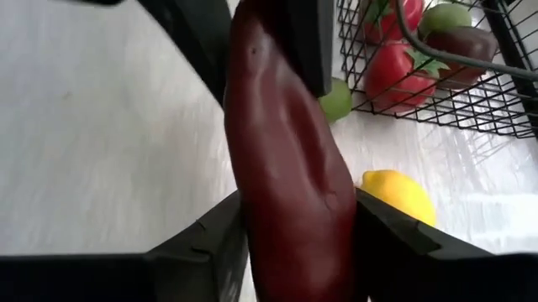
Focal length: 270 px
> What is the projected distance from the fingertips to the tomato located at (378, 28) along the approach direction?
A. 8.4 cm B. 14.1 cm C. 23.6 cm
C
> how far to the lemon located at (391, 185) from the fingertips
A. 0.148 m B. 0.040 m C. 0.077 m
A
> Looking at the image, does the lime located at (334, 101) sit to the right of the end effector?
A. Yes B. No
A
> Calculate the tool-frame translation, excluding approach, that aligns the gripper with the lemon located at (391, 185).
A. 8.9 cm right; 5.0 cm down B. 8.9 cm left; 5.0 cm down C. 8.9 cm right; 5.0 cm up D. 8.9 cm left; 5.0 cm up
A
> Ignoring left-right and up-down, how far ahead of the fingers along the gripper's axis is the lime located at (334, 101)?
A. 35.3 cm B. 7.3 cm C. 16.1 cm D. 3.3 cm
C
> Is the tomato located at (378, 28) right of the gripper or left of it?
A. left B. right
B
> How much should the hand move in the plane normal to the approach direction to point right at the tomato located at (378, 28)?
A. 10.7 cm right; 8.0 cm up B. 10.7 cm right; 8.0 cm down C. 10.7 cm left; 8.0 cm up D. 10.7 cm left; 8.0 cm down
A
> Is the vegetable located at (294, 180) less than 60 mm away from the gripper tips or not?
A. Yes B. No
A
